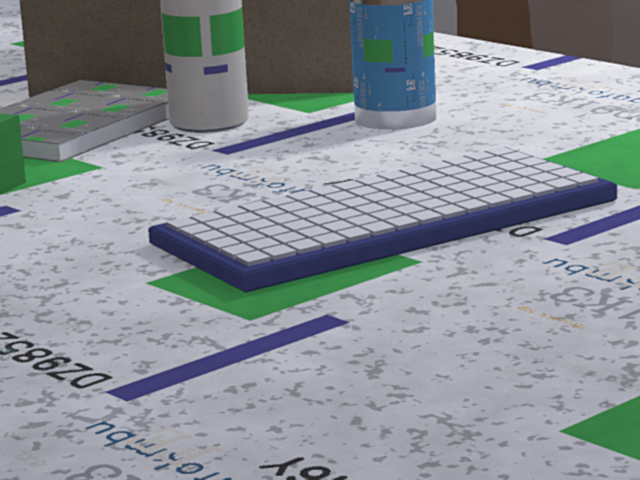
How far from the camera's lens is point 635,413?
1041mm

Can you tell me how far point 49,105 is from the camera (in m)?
1.691

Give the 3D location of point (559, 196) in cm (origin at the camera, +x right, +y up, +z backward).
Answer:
(16.4, 3.0, -137.2)

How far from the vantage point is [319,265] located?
127.7cm

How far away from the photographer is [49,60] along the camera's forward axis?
1777 millimetres

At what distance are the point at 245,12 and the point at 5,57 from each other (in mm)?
329

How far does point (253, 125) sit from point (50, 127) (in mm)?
167

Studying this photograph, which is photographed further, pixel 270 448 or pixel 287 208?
pixel 287 208

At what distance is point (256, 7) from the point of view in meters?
1.734

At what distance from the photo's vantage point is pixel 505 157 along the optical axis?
1.460 metres

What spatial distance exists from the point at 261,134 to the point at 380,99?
0.331 feet

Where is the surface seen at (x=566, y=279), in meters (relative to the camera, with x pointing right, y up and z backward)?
(0.154, -0.025, -1.248)

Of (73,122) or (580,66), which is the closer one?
(73,122)

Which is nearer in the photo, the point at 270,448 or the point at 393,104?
the point at 270,448

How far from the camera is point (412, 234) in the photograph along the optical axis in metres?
1.311

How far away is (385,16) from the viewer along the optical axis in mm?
1590

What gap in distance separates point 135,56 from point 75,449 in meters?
0.779
